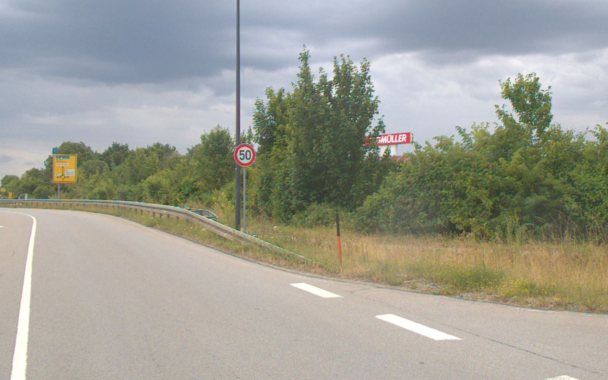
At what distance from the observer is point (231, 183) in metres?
42.1

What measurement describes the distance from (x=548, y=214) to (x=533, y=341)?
43.4 ft

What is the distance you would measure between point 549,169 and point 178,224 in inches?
501

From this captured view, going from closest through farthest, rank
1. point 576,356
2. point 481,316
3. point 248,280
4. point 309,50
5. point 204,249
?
point 576,356
point 481,316
point 248,280
point 204,249
point 309,50

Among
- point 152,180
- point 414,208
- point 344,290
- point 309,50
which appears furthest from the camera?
point 152,180

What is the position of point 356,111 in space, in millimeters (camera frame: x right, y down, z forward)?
(1900, -2697, 26116)

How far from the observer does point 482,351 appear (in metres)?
6.39

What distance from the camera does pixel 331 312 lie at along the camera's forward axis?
8.62 meters

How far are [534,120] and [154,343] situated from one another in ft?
51.1

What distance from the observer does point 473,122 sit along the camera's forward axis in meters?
22.5

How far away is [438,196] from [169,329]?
13.1 m

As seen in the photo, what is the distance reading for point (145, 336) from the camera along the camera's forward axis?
7604mm

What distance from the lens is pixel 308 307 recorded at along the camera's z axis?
900cm

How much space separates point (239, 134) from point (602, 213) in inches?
1081

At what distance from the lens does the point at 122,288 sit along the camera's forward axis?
11.3 metres

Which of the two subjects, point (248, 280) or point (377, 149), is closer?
point (248, 280)

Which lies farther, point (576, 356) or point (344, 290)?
point (344, 290)

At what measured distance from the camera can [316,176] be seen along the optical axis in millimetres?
27128

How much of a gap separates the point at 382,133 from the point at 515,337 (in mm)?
19596

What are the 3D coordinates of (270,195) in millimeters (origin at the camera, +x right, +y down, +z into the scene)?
(-1319, 215, 29167)

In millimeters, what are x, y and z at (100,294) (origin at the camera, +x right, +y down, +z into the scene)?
(-2942, 1442, 10617)

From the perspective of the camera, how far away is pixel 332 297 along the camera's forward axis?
9.76m

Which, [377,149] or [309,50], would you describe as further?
[309,50]
